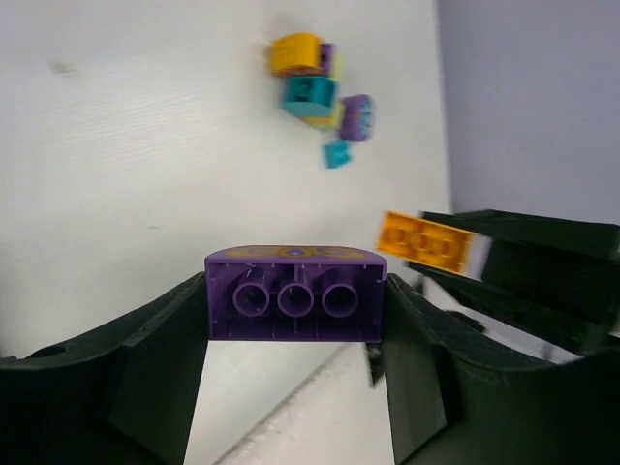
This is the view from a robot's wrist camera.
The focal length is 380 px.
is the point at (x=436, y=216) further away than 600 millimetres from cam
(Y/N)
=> N
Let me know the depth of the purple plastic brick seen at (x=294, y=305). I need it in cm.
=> Close to 13.2 centimetres.
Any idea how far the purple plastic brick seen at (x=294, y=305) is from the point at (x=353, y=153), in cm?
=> About 45.1 centimetres, straight-line.
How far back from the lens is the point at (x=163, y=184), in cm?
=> I'd estimate 35.8 centimetres.
